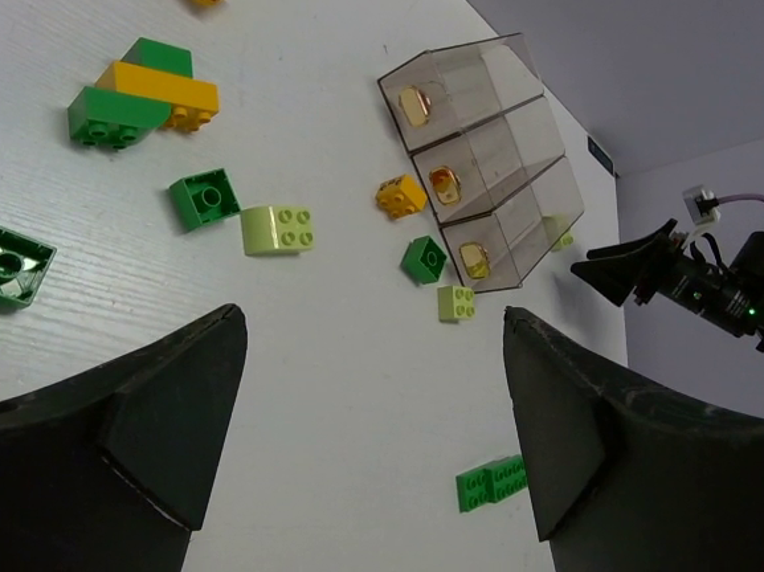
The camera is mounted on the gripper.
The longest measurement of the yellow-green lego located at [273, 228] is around five centimetres.
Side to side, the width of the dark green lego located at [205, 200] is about four centimetres.
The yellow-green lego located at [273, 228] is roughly three centimetres across.
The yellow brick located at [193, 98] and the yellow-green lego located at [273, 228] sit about ten centimetres from each other.
